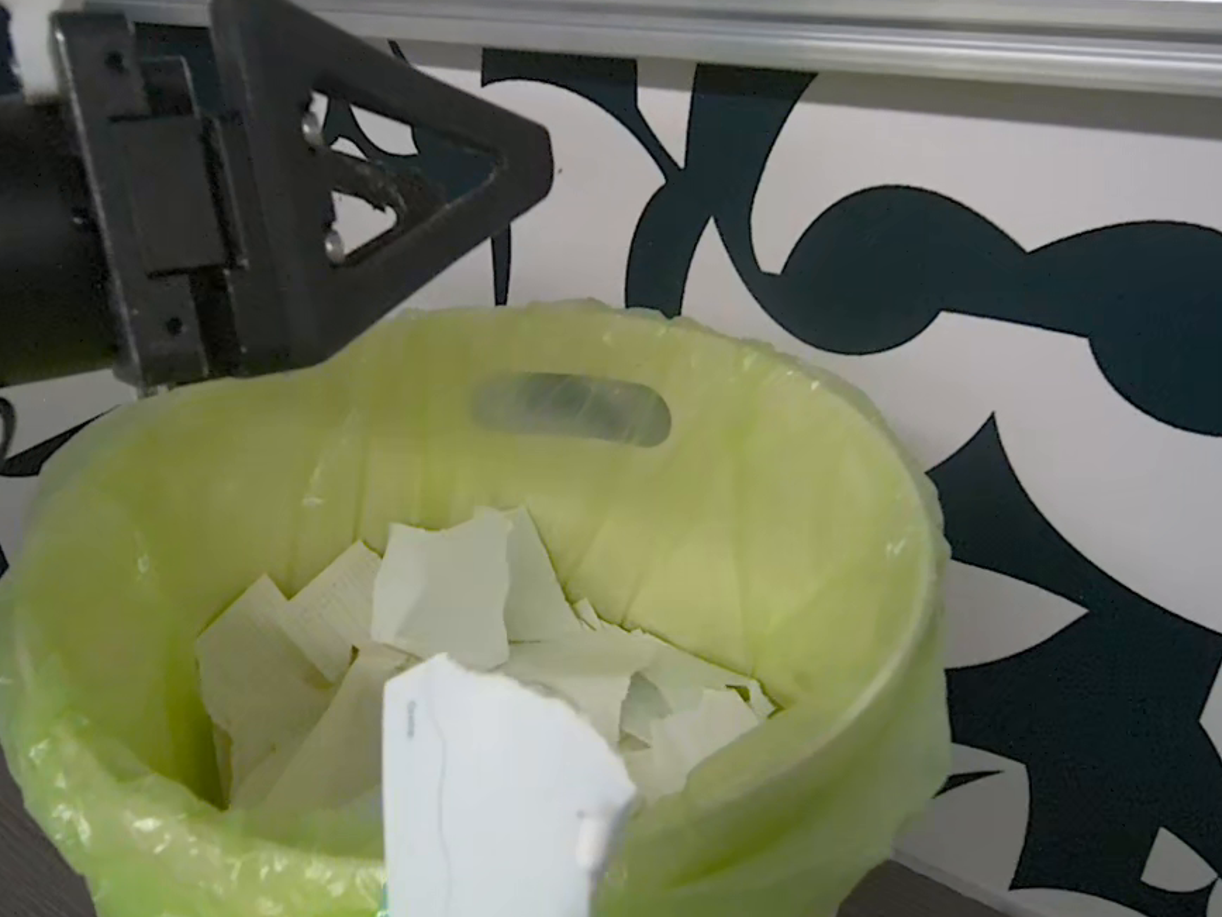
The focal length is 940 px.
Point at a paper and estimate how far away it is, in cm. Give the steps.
Pixel: (442, 586)
Endpoints: (377, 589), (507, 591)
Size in the image = sqrt((507 - 377)^2 + (591 - 589)^2) = 130 px
Real size: about 5.4 cm
Depth = focal length * real size / size in the image = 940 * 5.4 / 130 = 39.0 cm
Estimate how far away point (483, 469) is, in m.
0.42
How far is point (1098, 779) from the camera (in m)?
0.47
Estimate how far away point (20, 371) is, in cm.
19.1
